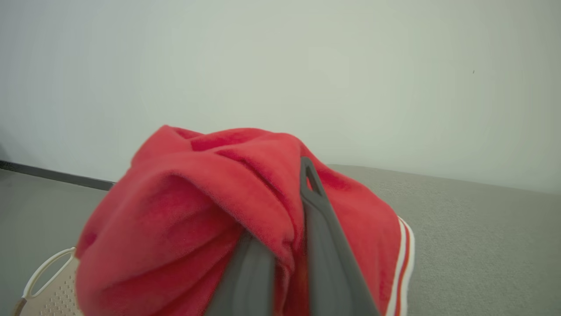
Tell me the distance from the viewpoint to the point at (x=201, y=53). Estimated at 53.4cm.
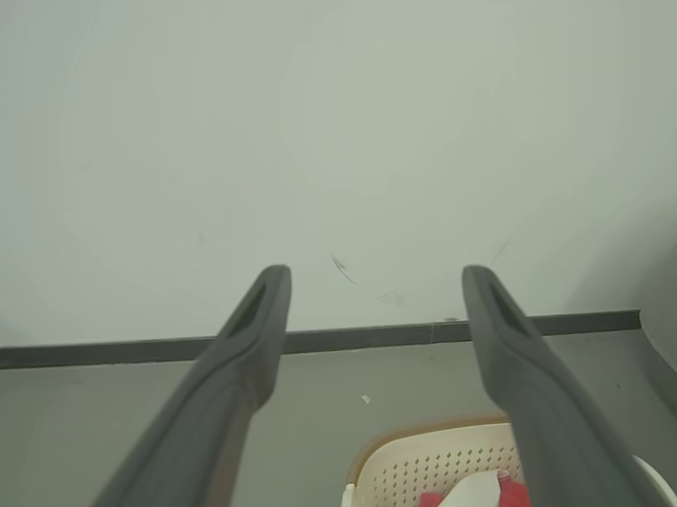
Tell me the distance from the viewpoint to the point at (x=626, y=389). Estimated at 65.3cm.
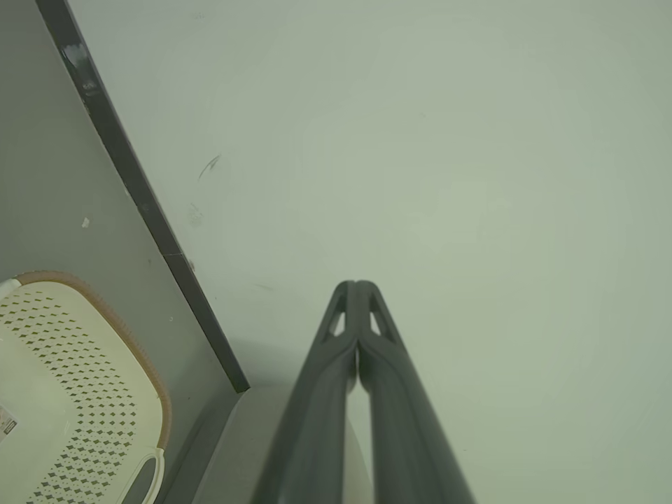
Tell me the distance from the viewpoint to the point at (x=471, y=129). Estimated at 47.4cm.
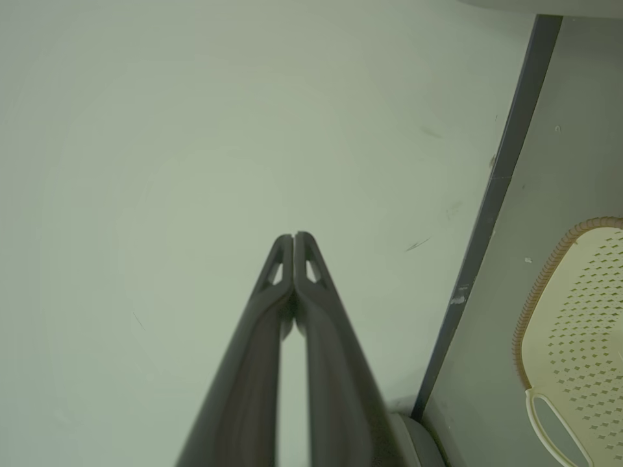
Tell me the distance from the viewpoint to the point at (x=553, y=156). Estimated at 53.6cm.
